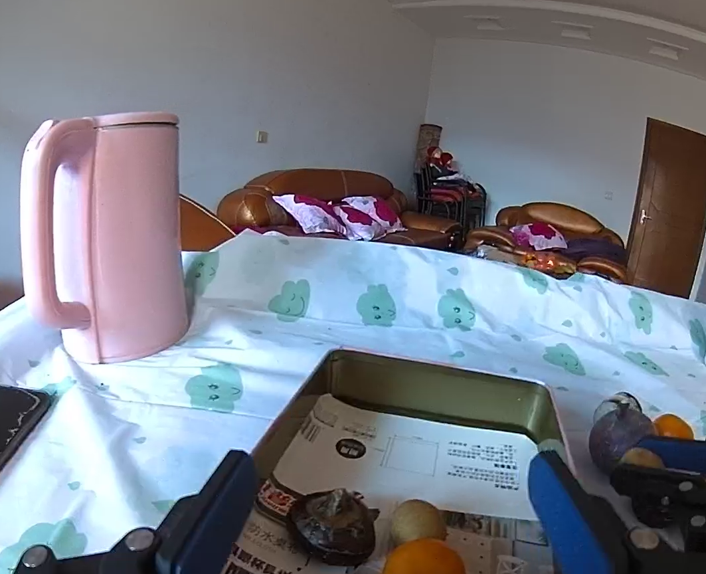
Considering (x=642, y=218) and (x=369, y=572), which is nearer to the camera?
(x=369, y=572)

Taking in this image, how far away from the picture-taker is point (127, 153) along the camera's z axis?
28.6 cm

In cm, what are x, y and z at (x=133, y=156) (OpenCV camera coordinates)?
(-18.3, -11.4, 29.1)

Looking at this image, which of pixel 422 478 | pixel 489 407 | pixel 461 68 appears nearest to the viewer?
pixel 422 478

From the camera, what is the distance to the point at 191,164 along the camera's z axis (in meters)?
2.450

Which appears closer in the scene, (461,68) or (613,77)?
(613,77)

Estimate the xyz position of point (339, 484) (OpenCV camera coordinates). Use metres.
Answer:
(-0.009, 0.106, 0.202)

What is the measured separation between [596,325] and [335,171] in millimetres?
3132

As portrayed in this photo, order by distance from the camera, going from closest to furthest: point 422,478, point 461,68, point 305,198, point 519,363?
point 422,478, point 519,363, point 305,198, point 461,68

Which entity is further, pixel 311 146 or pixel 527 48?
pixel 527 48

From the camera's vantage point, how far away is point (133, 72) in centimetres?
190.8

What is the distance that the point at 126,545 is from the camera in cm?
6.2

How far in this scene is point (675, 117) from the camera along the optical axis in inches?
120.77

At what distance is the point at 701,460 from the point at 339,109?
3.766m

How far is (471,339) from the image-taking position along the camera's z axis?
0.411m

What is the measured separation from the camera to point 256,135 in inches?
111.33

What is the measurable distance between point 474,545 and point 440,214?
4.275 m

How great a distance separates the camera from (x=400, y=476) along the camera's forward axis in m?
0.213

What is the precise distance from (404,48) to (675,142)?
312.1cm

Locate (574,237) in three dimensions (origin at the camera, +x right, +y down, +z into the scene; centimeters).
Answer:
(211.0, -54.3, 350.5)

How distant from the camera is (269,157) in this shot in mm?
2983

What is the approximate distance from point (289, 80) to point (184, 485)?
3.285 m

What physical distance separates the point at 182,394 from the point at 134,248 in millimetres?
137
